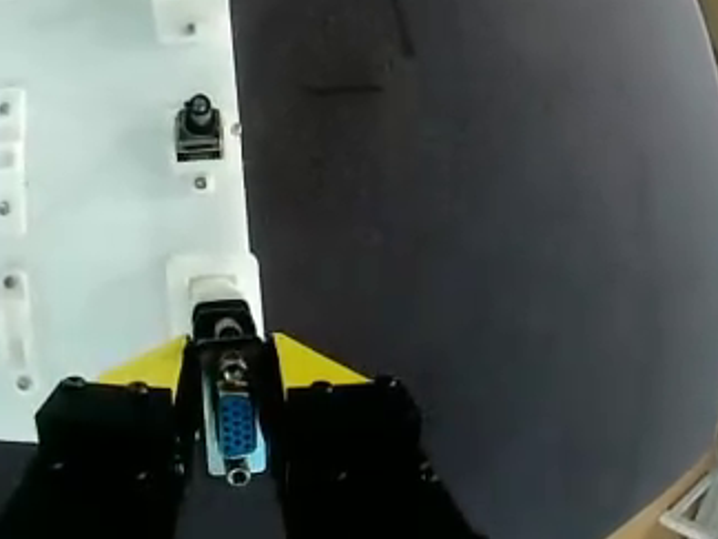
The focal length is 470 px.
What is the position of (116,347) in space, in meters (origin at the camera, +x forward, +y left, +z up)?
(0.162, 0.090, -0.033)

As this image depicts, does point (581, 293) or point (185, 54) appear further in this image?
point (581, 293)

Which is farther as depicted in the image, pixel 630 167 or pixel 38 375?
pixel 630 167

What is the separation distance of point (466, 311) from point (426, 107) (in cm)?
9.7

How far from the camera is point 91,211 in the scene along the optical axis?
0.15m

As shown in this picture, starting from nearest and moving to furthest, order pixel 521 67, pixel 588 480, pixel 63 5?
pixel 63 5 → pixel 521 67 → pixel 588 480

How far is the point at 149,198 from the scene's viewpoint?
0.529 feet

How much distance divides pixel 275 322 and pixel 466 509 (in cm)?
16.1

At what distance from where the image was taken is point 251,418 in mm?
104

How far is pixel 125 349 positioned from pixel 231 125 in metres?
0.10

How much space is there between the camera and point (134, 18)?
15.0 cm

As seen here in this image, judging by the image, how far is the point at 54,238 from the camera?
149mm

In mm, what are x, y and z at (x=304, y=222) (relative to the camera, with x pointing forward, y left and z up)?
(191, 22, 19)

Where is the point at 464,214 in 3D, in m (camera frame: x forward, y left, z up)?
(0.218, -0.050, 0.024)

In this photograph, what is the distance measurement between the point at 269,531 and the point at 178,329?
0.11 metres

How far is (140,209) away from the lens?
0.16 m

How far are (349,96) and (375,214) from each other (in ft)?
0.17

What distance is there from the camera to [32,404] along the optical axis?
15.2 cm

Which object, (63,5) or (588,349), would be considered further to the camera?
(588,349)

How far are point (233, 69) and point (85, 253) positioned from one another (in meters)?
0.10

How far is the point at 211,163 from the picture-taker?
15.3cm

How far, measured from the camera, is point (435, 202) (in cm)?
21.2

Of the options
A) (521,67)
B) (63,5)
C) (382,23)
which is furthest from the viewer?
(521,67)
